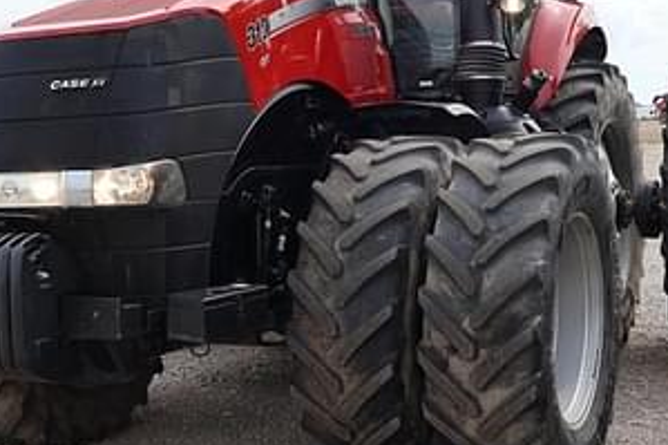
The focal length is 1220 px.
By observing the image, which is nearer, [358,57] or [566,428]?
[566,428]

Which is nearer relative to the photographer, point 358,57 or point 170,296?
point 170,296

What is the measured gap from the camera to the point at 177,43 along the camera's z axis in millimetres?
4107

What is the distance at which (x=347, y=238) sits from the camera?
3.90 m

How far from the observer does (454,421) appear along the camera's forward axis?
3881 mm

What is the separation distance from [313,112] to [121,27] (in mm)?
964

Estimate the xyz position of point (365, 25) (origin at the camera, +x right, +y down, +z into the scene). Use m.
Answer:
(0.13, -0.80, 4.92)

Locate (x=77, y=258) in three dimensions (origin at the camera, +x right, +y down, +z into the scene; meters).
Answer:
(-0.87, 0.12, 4.12)

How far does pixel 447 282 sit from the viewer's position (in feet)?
12.6

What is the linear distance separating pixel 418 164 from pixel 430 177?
2.3 inches

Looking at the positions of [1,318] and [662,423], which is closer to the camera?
[1,318]

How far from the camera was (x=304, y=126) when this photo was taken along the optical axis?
15.7 ft

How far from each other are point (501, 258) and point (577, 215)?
0.61 m

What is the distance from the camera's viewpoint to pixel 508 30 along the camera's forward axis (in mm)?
5494

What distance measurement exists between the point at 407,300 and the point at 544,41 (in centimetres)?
237

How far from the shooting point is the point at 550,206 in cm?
392

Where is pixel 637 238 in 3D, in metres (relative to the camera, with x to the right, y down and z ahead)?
(1.64, 0.08, 6.54)

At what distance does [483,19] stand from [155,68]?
1552mm

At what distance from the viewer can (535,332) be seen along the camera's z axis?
3811 mm

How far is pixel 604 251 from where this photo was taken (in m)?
4.57

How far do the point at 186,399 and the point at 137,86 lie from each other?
2.07 metres
